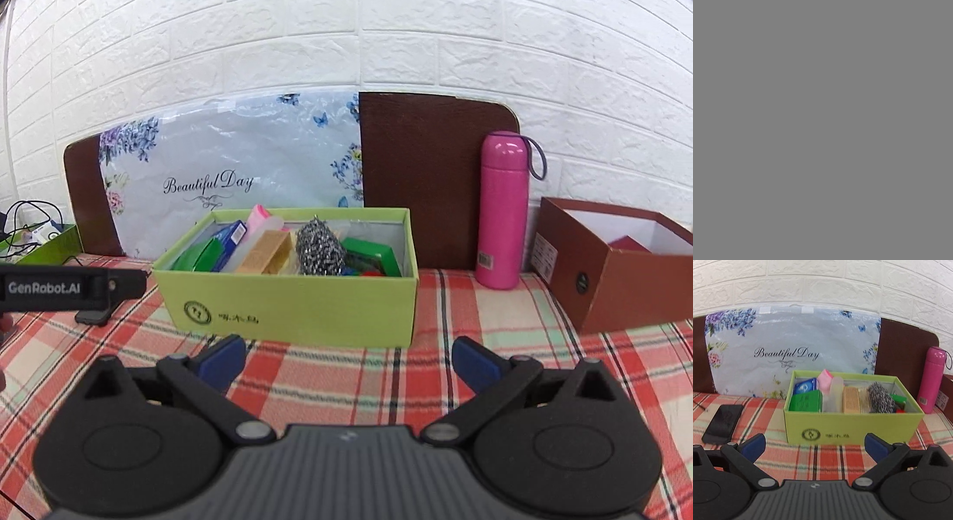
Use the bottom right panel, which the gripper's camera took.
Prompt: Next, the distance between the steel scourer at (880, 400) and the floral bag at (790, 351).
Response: 249 mm

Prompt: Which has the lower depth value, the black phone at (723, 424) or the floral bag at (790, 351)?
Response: the black phone

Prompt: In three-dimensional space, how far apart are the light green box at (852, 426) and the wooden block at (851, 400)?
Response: 51 mm

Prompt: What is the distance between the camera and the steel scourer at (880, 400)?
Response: 301 mm

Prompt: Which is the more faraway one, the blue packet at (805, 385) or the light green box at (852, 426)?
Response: the blue packet

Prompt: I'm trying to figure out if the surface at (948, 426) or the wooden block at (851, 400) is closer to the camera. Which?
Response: the wooden block at (851, 400)

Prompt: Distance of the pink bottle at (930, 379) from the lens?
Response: 395 mm

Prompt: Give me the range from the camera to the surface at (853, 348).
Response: 404 mm

